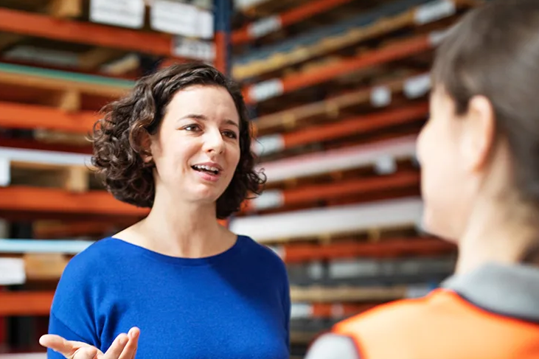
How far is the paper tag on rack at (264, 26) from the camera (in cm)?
685.5
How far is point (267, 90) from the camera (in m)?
6.72
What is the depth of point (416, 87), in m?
5.43
